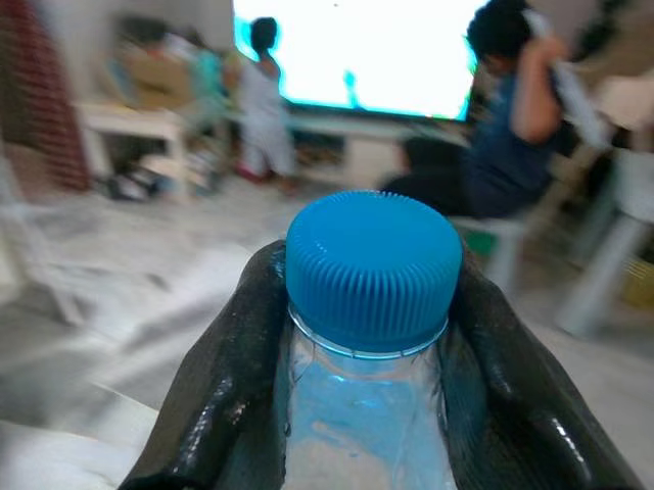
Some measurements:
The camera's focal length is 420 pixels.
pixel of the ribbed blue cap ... x=372, y=268
